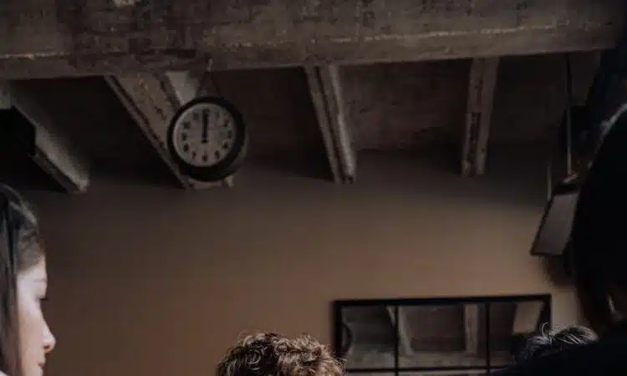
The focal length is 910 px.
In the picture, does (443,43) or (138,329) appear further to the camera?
(138,329)

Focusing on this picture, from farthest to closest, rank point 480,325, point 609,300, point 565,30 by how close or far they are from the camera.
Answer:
point 480,325, point 565,30, point 609,300

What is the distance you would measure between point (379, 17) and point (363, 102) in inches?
54.5

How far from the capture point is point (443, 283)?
15.3 feet

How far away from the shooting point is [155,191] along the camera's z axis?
4895mm

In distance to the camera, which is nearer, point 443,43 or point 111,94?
point 443,43

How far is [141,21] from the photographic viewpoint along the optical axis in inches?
113

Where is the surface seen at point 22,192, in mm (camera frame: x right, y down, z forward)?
(-1583, 25, 4934)

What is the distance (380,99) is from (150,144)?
1349 millimetres

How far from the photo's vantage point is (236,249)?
190 inches

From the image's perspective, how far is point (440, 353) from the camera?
14.9 ft

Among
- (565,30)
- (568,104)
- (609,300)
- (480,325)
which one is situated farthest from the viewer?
(480,325)

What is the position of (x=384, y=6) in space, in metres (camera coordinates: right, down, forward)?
(0.22, -0.56, 2.78)

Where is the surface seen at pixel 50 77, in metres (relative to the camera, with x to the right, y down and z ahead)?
(-0.88, -0.37, 3.03)

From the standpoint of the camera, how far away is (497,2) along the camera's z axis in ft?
8.97

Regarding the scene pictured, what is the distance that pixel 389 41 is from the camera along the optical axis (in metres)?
2.78

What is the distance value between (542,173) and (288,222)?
1336 millimetres

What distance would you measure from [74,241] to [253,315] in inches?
42.0

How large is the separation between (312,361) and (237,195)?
3.13m

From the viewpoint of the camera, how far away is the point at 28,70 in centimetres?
299

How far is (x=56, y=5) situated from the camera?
291 centimetres

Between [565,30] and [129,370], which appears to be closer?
[565,30]

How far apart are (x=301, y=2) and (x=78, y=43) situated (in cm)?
73
